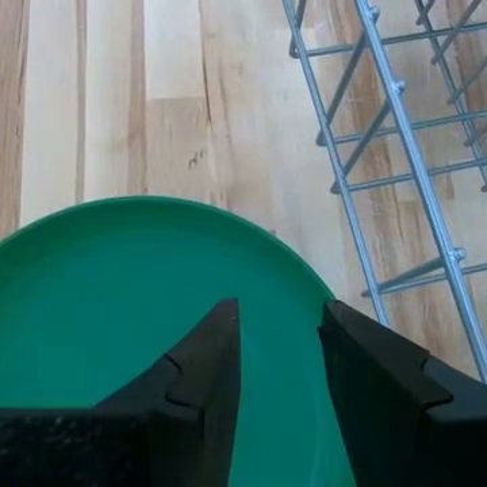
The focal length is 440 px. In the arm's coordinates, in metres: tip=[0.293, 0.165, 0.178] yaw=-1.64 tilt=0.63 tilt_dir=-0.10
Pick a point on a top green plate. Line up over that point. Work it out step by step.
Top green plate: pixel (76, 311)
Where the gripper would land: (257, 348)
Gap right in the image ≈ -0.109 m
Gap up in the image ≈ 0.022 m
Image right, in the arm's axes = (cos(yaw), sin(yaw)) = (cos(-1.64), sin(-1.64)) = (-0.069, -0.998)
Image up, in the arm's axes = (-sin(yaw), cos(yaw)) = (0.998, -0.069)
Move = gap right × image right + gap up × image up = -0.109 × (-0.069, -0.998) + 0.022 × (0.998, -0.069) = (0.029, 0.107) m
Target = tip + move = (0.293, 0.165) + (0.029, 0.107) = (0.322, 0.272) m
Distance to move = √(0.029² + 0.107²) = 0.111 m
Lined up before the move (within 0.02 m)? 0.111 ≥ 0.02, so no
